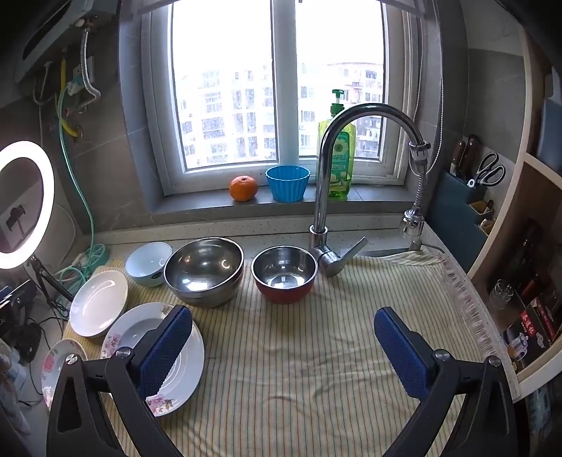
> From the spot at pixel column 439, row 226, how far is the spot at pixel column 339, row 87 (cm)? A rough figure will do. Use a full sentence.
distance from the spot at pixel column 439, row 226 to the spot at pixel column 339, row 87 is roughly 49 centimeters
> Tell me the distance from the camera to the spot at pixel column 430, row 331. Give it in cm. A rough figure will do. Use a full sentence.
The spot at pixel column 430, row 331 is at a depth of 30 centimeters.
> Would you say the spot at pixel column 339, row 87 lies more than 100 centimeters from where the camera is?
No
